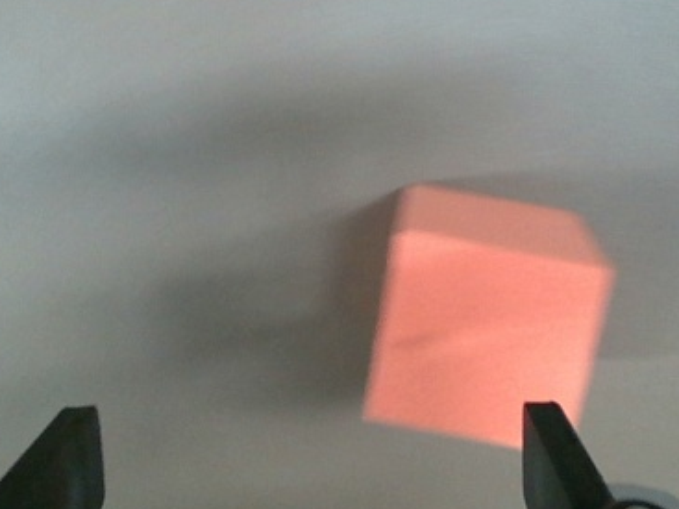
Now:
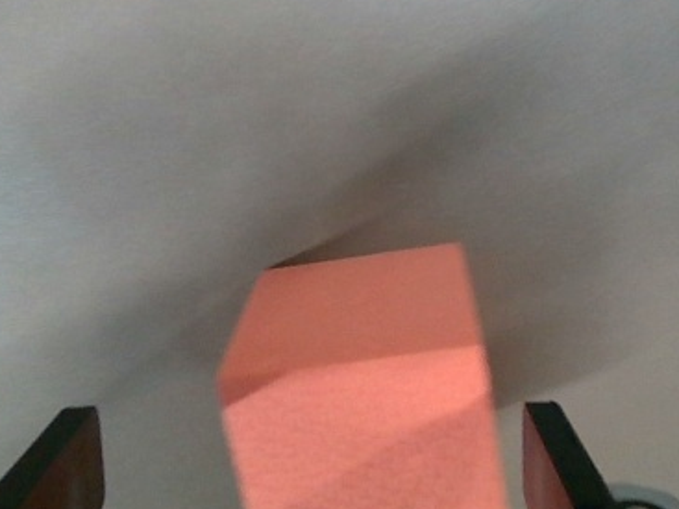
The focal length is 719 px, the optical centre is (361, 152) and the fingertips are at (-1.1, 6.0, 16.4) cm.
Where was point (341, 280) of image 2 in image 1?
[482, 204]
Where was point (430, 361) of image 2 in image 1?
[565, 270]
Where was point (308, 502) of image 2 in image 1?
[436, 343]
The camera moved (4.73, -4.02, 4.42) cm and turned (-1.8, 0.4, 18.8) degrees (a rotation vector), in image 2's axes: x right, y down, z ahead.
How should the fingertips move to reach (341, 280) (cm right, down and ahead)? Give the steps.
Same point in image 1: (482, 204)
Lens distortion: small
With the camera's turn undone = (482, 204) rotated by (1.8, -0.4, -18.8) degrees = (483, 141)
Shift in x = 483 - 341 = 142 px
Pixels from centre = 483 - 361 = 122 px
Depth = (focal length · move right - pixels from centre · move ahead) / shift = (719 · 4.73 - 122 · 4.42) / 142 = (3400.87 - 539.24) / 142 = 2861.63 / 142 = 20.2 cm
Right of the camera = (x - centre x) · depth / focal length = (341 - 361) · 20.2 / 719 = -0.6 cm
Down from the camera = (y - centre y) · depth / focal length = (280 - 152) · 20.2 / 719 = 3.6 cm
Offset = (right, down, depth) - fingertips = (-0.6, 3.6, 20.2) - (-1.1, 6.0, 16.4) = (0.5, -2.4, 3.8) cm
Between the fingers? no
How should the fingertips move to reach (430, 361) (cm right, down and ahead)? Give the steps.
Same point in image 1: (565, 270)
Lens distortion: small
With the camera's turn undone = (565, 270) rotated by (1.8, -0.4, -18.8) degrees = (582, 176)
Shift in y = 176 - 361 = -185 px
Pixels from centre = 176 - 152 = 24 px
Depth = (focal length · move down - pixels from centre · move ahead) / shift = (719 · (-4.02) - 24 · 4.42) / (-185) = (-2890.38 - 106.08) / (-185) = -2996.46 / (-185) = 16.2 cm
Right of the camera = (x - centre x) · depth / focal length = (430 - 361) · 16.2 / 719 = 1.6 cm
Down from the camera = (y - centre y) · depth / focal length = (361 - 152) · 16.2 / 719 = 4.7 cm
Offset = (right, down, depth) - fingertips = (1.6, 4.7, 16.2) - (-1.1, 6.0, 16.4) = (2.7, -1.3, -0.2) cm
Between the fingers? maybe
